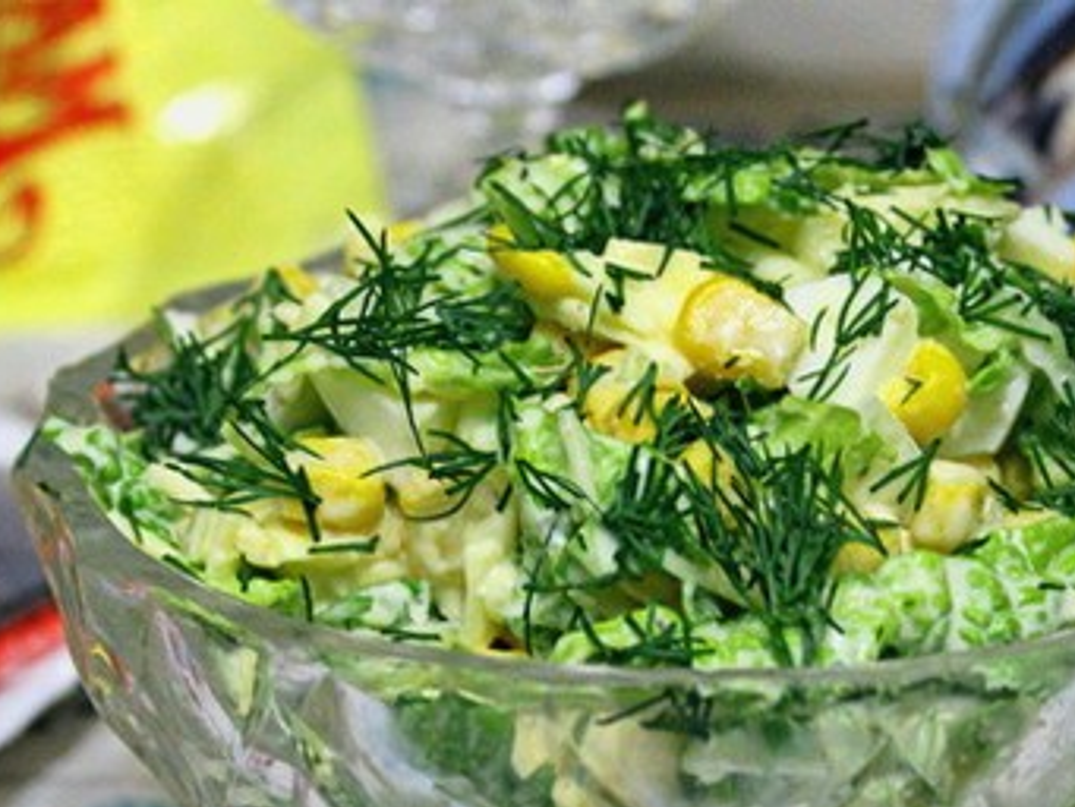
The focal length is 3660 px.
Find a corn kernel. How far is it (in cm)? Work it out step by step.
Location: (739, 332)
Endpoints: (682, 310), (799, 354)
Apparent size = sqrt((799 - 682)^2 + (354 - 310)^2) = 125 px
Real size: about 1.3 cm
Depth = focal length * real size / apparent size = 3660 * 1.3 / 125 = 38.1 cm
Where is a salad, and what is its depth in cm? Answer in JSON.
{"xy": [707, 411], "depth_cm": 36.7}
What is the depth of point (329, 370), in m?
0.38
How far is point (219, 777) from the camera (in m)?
0.36
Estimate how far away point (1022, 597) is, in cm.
35.6
